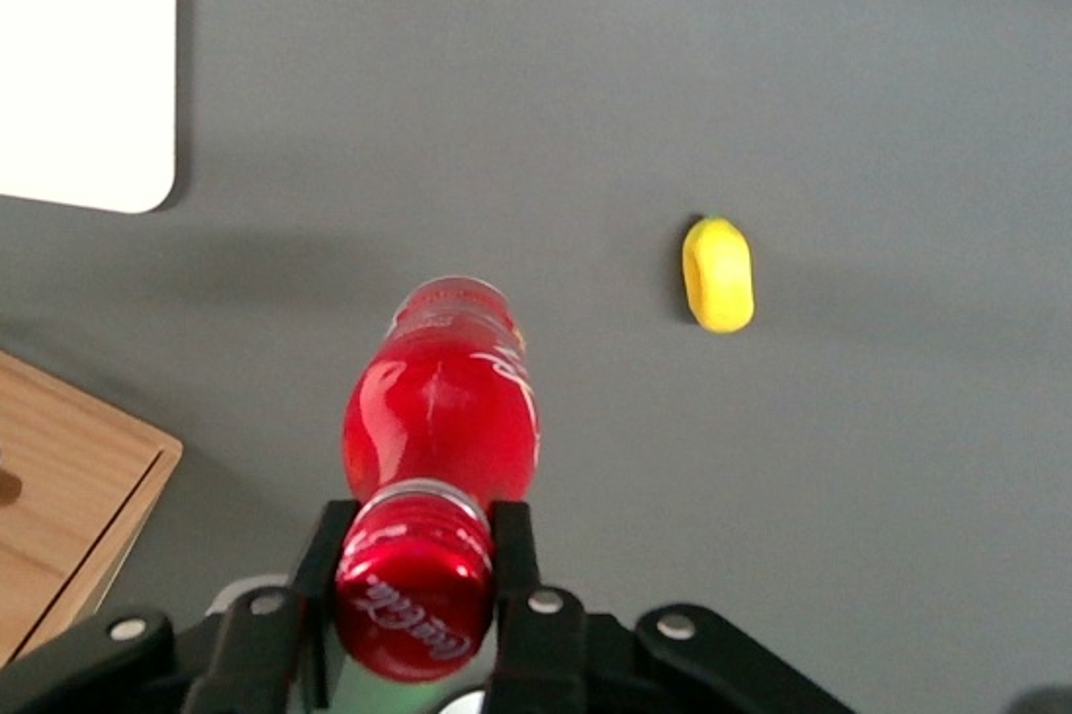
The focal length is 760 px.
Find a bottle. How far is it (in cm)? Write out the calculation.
Position in the image: (443, 431)
Edge pixels: (347, 476), (529, 484)
Size in the image = √((529 − 347)² + (484 − 476)²) = 182 px
True size ≈ 4.2 cm
Depth = focal length × true size / size in the image = 760 × 4.2 / 182 = 17.5 cm
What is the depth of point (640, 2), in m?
0.495
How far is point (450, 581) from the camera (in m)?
0.118
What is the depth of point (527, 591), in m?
0.111
